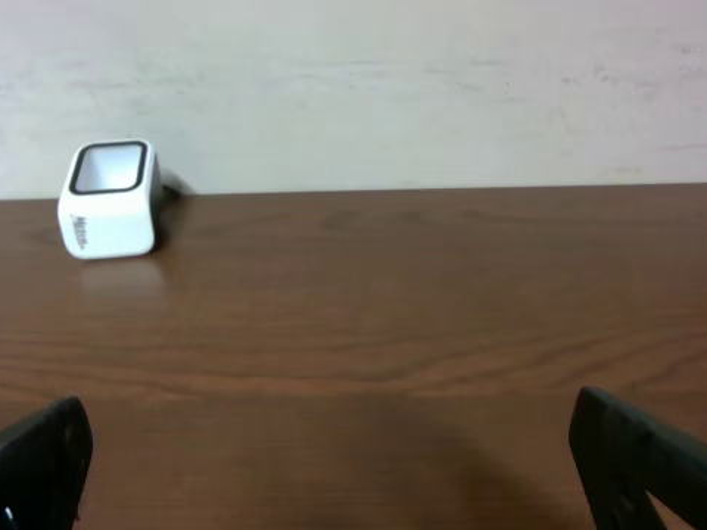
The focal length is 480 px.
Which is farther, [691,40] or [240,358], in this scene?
[691,40]

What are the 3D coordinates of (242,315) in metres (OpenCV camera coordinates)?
(-0.091, 0.041, 0.382)

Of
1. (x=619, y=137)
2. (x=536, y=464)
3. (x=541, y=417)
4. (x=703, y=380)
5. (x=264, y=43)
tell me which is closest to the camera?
(x=536, y=464)

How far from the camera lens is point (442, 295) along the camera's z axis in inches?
16.01

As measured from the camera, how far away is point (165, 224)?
0.52m

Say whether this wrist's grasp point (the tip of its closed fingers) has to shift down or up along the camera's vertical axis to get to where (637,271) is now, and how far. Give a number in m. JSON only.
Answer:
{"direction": "up", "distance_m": 0.029}

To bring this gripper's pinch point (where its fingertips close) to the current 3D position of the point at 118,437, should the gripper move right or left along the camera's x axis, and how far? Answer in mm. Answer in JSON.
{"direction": "left", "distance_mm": 135}

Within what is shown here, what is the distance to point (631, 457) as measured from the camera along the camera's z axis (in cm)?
8.1

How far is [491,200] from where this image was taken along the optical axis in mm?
564

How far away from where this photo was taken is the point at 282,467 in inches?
10.41

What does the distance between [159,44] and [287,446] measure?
0.44 metres

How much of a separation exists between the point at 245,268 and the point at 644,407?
0.32 meters

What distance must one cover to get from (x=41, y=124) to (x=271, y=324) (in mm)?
397

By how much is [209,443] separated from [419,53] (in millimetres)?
435

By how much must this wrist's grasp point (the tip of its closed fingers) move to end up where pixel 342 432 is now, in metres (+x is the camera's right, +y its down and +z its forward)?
(0.000, 0.065, 0.191)

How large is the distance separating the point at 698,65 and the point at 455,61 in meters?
0.26

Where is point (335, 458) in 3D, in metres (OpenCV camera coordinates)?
(-0.011, 0.110, 0.271)

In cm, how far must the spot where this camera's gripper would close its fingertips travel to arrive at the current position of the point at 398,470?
19.0

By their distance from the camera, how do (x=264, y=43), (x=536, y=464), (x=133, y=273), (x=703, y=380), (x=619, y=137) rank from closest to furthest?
(x=536, y=464) → (x=703, y=380) → (x=133, y=273) → (x=264, y=43) → (x=619, y=137)

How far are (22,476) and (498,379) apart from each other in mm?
297

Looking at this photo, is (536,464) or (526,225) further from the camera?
(526,225)

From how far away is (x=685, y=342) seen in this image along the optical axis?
35.7 cm

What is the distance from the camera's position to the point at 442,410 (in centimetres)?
30.1

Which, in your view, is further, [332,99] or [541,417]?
[332,99]

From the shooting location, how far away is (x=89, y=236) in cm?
43.6

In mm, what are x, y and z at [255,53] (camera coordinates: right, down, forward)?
(-106, -227, 504)

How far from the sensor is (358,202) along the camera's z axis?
562 mm
